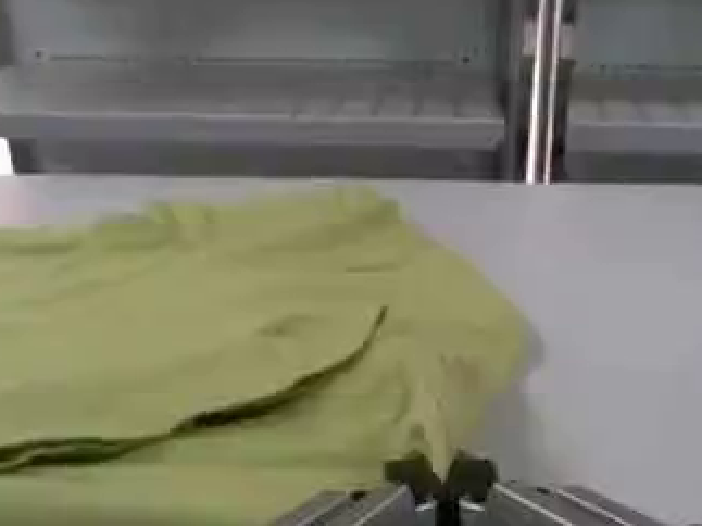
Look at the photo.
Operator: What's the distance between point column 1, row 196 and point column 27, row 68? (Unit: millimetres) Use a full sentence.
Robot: Point column 1, row 196 and point column 27, row 68 are 936mm apart.
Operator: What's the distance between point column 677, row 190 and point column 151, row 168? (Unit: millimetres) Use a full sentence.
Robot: Point column 677, row 190 and point column 151, row 168 are 1122mm apart.
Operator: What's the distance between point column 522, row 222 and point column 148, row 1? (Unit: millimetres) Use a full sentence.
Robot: Point column 522, row 222 and point column 148, row 1 are 1089mm apart.
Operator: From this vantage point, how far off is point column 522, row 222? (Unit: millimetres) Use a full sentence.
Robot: From where the picture was taken, point column 522, row 222 is about 475mm away.
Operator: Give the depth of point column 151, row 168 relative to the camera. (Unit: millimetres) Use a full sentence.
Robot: Point column 151, row 168 sits 1449mm from the camera.
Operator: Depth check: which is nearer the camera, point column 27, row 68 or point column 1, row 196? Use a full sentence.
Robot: Point column 27, row 68 and point column 1, row 196 differ in depth, and the closer of them is point column 1, row 196.
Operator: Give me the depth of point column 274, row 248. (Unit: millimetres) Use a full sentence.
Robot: Seen from the camera, point column 274, row 248 lies at a depth of 420mm.
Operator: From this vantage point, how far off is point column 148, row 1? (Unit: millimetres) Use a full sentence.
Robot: Relative to the camera, point column 148, row 1 sits at a depth of 1357mm.
